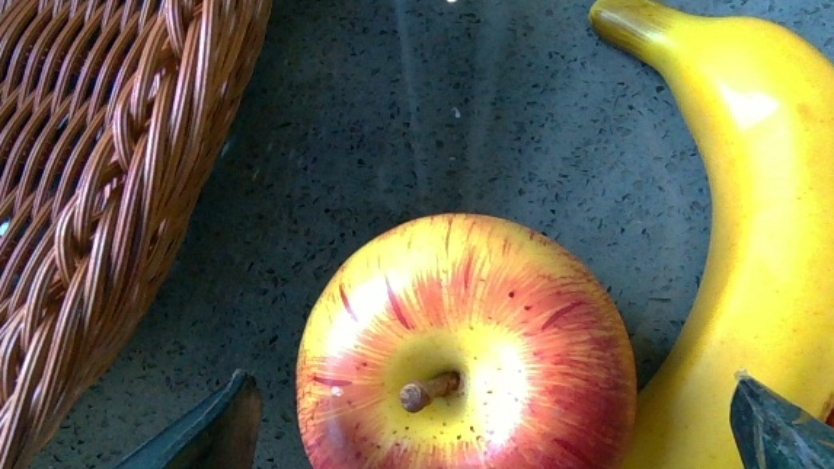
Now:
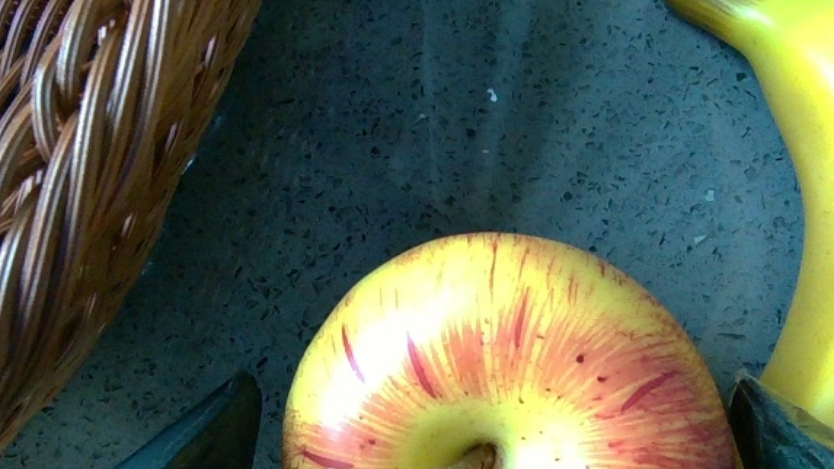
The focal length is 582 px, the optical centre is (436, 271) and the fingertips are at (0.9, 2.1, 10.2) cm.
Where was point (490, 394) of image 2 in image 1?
[448, 324]
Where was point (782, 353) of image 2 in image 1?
[695, 309]
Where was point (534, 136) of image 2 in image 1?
[492, 144]
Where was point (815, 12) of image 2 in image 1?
[704, 36]
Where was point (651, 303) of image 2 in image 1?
[568, 258]
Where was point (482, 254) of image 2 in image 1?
[441, 226]
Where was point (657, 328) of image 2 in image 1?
[570, 273]
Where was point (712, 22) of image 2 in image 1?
[631, 46]
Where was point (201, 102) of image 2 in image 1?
[217, 127]
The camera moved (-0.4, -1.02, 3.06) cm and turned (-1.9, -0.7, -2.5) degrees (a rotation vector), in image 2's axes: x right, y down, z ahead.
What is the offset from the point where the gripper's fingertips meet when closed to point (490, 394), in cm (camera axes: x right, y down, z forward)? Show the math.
Same point in image 1: (448, 324)
Lens distortion: small
With the camera's turn undone = (448, 324) rotated by (1.9, 0.7, 2.5) degrees = (453, 305)
Disparity in y = 305 − 394 = -89 px
Pixels from centre = 305 − 271 = 34 px
Depth = (focal length × move down − pixels from centre × move ahead) / disparity = (582 × (-1.02) − 34 × 3.06) / (-89) = (-593.64 − 104.04) / (-89) = -697.68 / (-89) = 7.8 cm
Right of the camera = (x − centre x) × depth / focal length = (490 − 436) × 7.8 / 582 = 0.7 cm
Down from the camera = (y − centre y) × depth / focal length = (394 − 271) × 7.8 / 582 = 1.6 cm
Offset = (right, down, depth) − fingertips = (0.7, 1.6, 7.8) − (0.9, 2.1, 10.2) = (-0.2, -0.5, -2.4) cm
Would closing now pinch that exact spot? maybe
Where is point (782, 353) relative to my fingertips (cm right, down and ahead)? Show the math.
Same point in image 1: (695, 309)
Lens distortion: small
With the camera's turn undone = (695, 309) rotated by (1.9, 0.7, 2.5) degrees = (702, 301)
Disparity in x = 702 − 782 = -80 px
Pixels from centre = 702 − 436 = 266 px
Depth = (focal length × move right − pixels from centre × move ahead) / disparity = (582 × (-0.4) − 266 × 3.06) / (-80) = (-232.8 − 813.96) / (-80) = -1046.76 / (-80) = 13.1 cm
Right of the camera = (x − centre x) × depth / focal length = (782 − 436) × 13.1 / 582 = 7.8 cm
Down from the camera = (y − centre y) × depth / focal length = (353 − 271) × 13.1 / 582 = 1.8 cm
Offset = (right, down, depth) − fingertips = (7.8, 1.8, 13.1) − (0.9, 2.1, 10.2) = (6.9, -0.3, 2.9) cm
Would closing now pinch that exact spot? no
